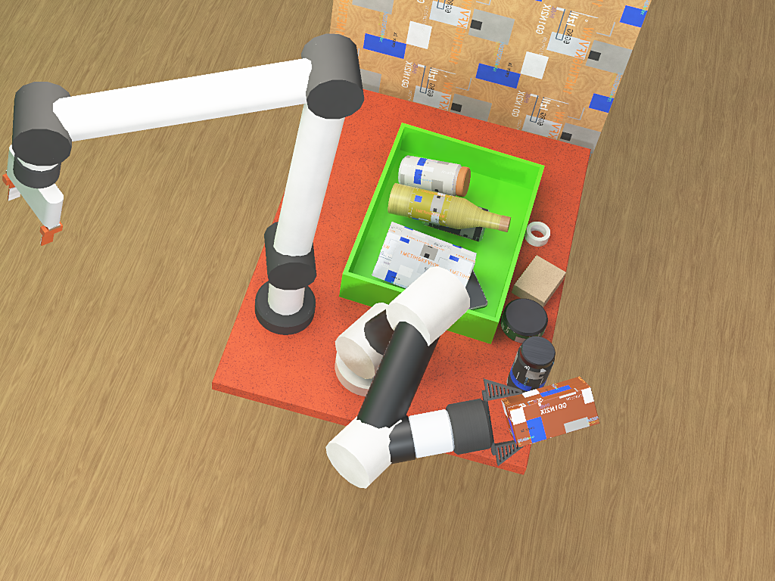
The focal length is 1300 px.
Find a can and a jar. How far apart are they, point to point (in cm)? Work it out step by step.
Can: pixel (524, 319), depth ≈ 243.9 cm
Jar: pixel (434, 175), depth ≈ 251.3 cm
Gap in the image plane ≈ 32.1 cm
Depth gap = 251.3 - 243.9 = 7.4 cm
Distance = √(gap in the image plane² + depth gap²) = √(32.1² + 7.4²) = 32.9 cm
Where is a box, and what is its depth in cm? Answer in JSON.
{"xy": [418, 256], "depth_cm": 239.8}
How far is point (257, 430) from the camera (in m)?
3.294
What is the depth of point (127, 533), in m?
3.098
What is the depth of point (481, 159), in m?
2.634
